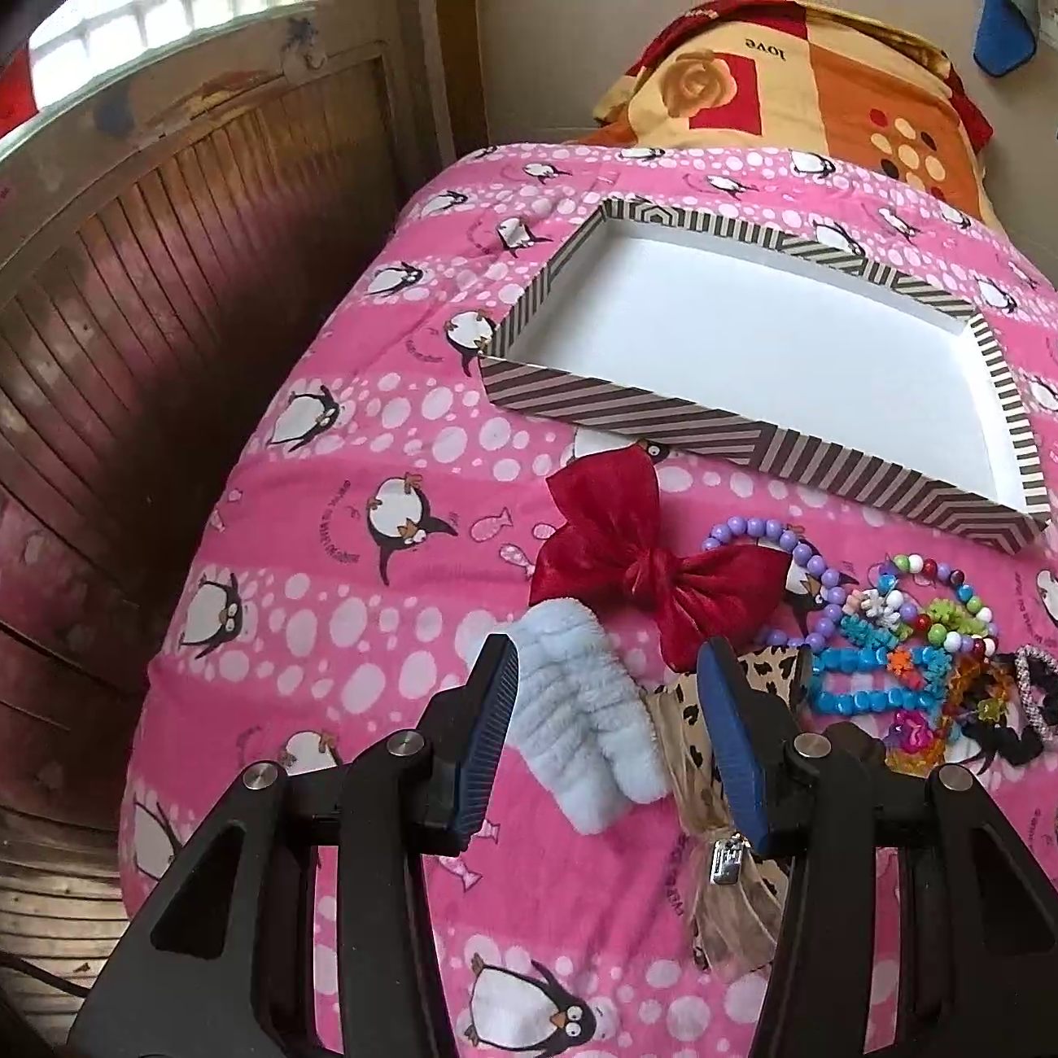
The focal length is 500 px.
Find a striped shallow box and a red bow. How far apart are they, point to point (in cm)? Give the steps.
Striped shallow box: at (522, 387), depth ≈ 25.0 cm
Red bow: at (604, 556), depth ≈ 20.7 cm
Difference in the image plane ≈ 9.4 cm
Depth difference = 25.0 − 20.7 = 4.3 cm
Distance = √(difference in the image plane² + depth difference²) = √(9.4² + 4.3²) = 10.3 cm
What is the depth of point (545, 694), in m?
0.157
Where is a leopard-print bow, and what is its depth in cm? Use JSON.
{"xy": [731, 920], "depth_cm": 12.7}
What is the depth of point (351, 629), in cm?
20.3
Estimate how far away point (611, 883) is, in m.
0.156
